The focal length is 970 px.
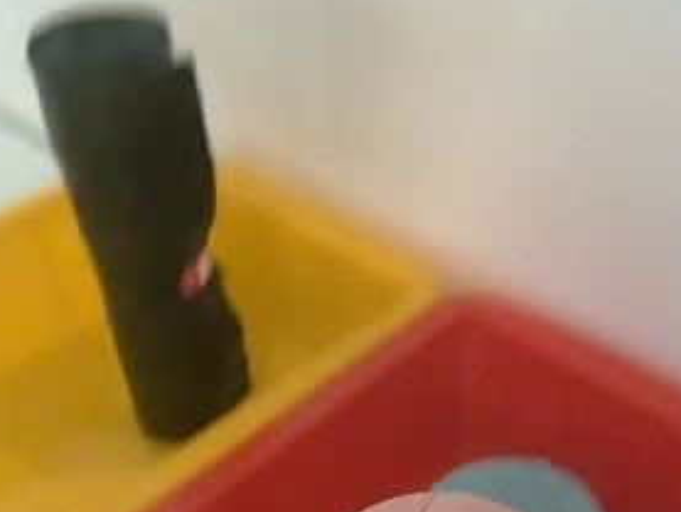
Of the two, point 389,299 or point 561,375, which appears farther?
point 389,299

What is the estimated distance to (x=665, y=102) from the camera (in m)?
0.298

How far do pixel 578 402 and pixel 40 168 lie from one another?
12.21 inches

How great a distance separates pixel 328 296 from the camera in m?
0.396

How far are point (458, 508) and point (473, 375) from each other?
0.622 ft

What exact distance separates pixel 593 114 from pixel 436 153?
2.76 inches

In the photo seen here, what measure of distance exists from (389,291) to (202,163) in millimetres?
92

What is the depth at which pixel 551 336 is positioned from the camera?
0.325 metres

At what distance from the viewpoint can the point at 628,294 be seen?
1.076ft

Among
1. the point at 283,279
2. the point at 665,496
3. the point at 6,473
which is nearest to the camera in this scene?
the point at 665,496

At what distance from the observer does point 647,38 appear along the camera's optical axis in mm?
294

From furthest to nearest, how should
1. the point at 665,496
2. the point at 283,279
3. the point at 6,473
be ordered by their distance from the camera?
1. the point at 283,279
2. the point at 6,473
3. the point at 665,496

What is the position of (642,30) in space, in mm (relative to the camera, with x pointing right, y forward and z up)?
(91, 295, 67)

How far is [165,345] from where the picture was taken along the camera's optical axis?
0.342m

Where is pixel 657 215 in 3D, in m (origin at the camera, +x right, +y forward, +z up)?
(0.104, 0.313, 0.013)

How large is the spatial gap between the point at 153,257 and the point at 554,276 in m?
0.141

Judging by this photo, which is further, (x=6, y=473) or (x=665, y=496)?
(x=6, y=473)

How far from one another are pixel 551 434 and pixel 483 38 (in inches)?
5.45

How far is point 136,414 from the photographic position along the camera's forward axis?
372 millimetres

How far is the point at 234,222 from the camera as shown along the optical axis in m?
0.425

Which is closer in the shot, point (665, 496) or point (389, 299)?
point (665, 496)

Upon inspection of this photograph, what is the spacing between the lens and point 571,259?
341 millimetres

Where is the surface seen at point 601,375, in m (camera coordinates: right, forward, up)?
(0.085, 0.310, -0.039)
